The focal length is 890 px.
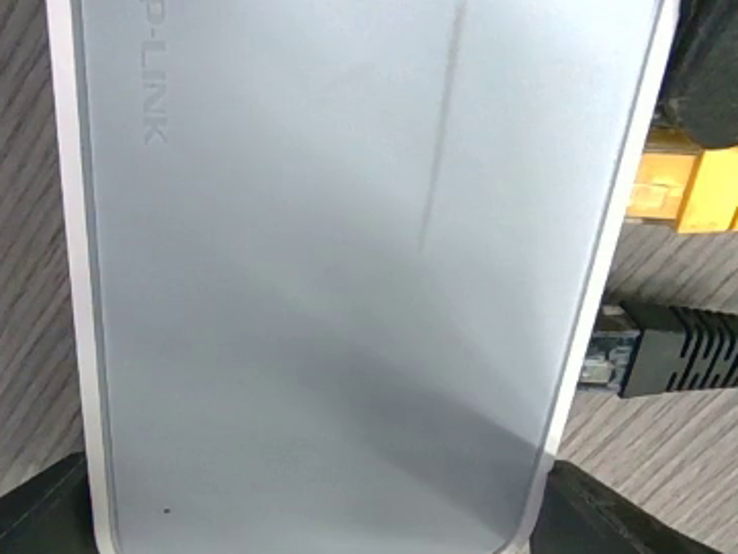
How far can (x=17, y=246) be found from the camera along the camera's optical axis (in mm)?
126

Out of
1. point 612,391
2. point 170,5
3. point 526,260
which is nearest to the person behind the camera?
point 170,5

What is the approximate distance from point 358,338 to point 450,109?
1.26 inches

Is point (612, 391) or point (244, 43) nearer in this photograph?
point (244, 43)

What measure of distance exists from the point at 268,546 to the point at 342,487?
0.052ft

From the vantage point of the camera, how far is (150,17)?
9.3 cm

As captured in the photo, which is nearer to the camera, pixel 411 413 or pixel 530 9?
pixel 530 9

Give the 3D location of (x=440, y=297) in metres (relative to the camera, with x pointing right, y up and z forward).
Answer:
(0.009, -0.003, 0.116)

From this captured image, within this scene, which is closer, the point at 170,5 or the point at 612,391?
the point at 170,5

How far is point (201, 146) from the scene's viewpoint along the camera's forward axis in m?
0.100

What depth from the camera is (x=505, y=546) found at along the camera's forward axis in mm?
141

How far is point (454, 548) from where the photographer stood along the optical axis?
140 millimetres

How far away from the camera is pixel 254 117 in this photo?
3.94 inches

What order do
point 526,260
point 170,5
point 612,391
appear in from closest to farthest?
point 170,5 → point 526,260 → point 612,391

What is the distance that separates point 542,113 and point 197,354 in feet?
0.171

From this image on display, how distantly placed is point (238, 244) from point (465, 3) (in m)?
0.037

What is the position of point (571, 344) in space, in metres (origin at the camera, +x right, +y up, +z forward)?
(0.028, -0.009, 0.123)

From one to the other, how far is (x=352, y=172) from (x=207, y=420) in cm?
4.0

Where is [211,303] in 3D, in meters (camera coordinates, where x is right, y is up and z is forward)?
(-0.020, -0.003, 0.110)

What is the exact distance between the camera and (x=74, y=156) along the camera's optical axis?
98mm

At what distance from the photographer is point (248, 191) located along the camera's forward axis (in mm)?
104

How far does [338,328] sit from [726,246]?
0.236 ft

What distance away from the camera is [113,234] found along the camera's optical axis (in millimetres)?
104
